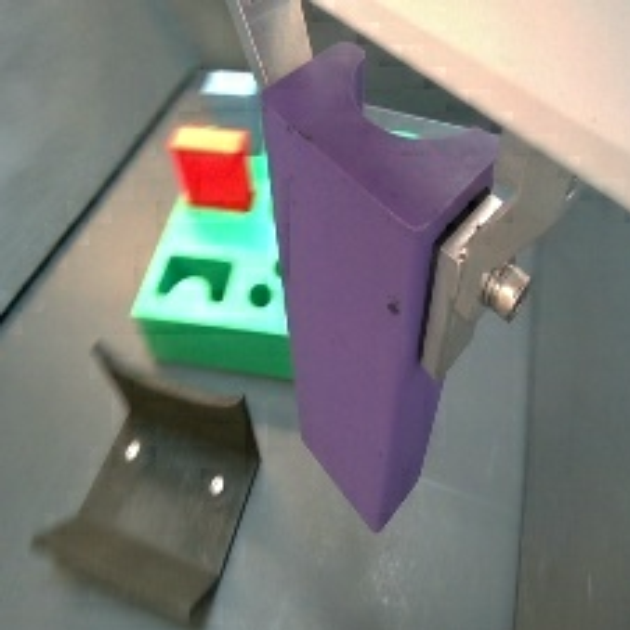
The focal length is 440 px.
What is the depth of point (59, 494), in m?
0.34
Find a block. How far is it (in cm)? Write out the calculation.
Location: (213, 165)
Edges: (177, 168), (249, 168)
Span in the image = 249 - 177 = 72 px
Physical span: about 6.6 cm
Distance from the camera = focal length * physical span / span in the image = 440 * 6.6 / 72 = 40.3 cm
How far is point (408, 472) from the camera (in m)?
0.20
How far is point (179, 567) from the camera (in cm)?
30.6
